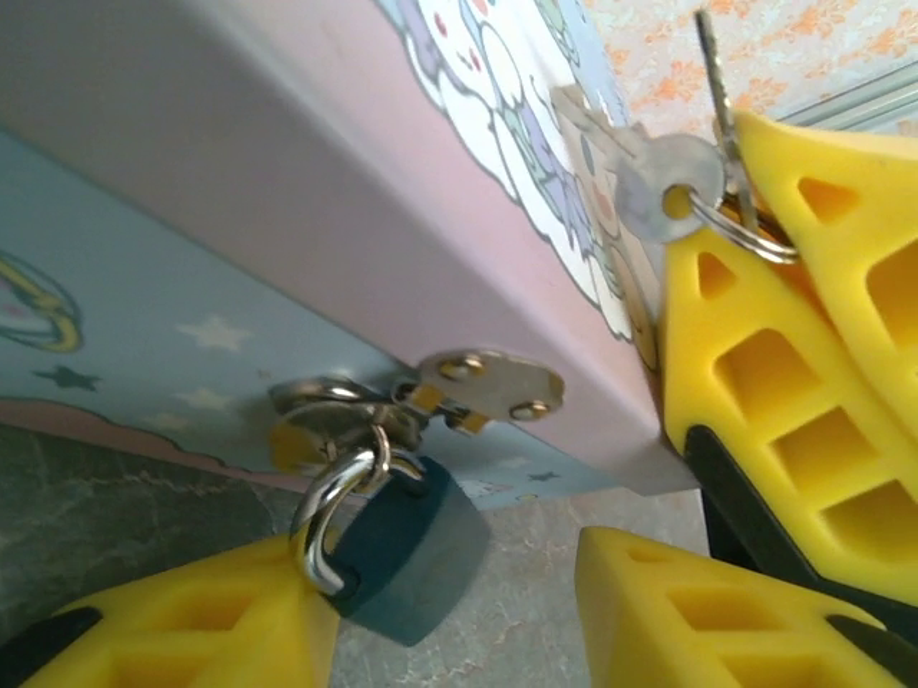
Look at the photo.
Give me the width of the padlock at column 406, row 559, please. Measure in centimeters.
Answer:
Approximately 2.3 centimeters.
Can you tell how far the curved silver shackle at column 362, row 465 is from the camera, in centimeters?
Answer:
Somewhere near 6.9 centimeters.
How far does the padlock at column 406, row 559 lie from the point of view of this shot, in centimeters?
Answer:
Maybe 7.6 centimeters.
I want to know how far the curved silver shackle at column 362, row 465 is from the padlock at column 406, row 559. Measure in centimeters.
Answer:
About 1.7 centimeters, straight-line.
